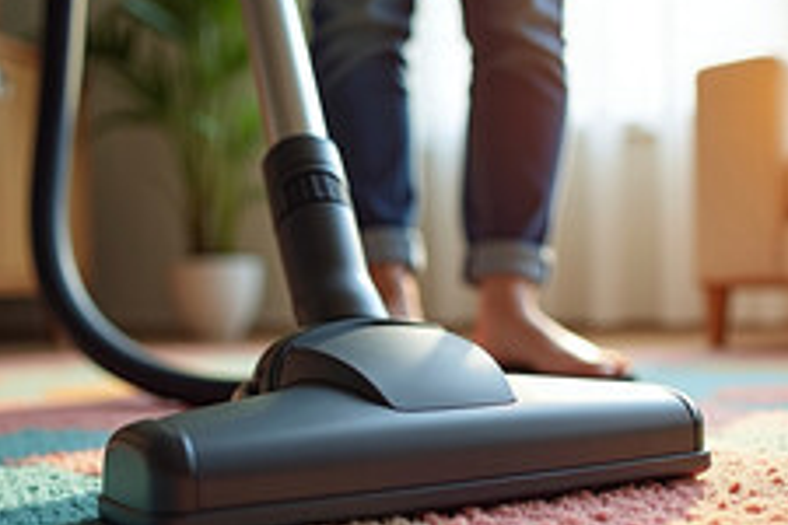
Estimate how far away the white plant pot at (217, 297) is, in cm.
254.3
